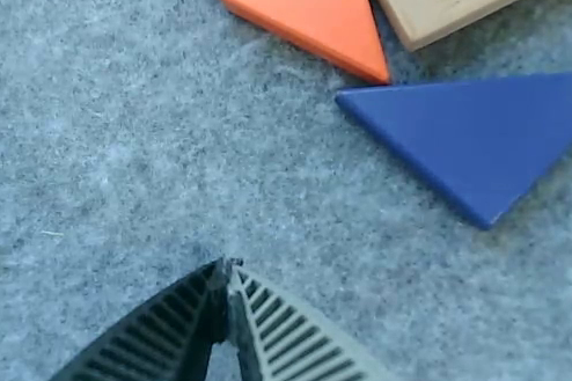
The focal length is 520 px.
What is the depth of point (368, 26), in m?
0.13
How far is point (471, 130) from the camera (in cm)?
12.1
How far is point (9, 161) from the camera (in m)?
0.15
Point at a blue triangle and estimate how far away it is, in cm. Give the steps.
Pixel: (482, 140)
Edges: (477, 83), (488, 227)
Size in pixels = sqrt((488 - 477)^2 + (227 - 83)^2) = 144 px
Physical size: about 3.3 cm
Depth = focal length * physical size / size in pixels = 520 * 3.3 / 144 = 11.9 cm
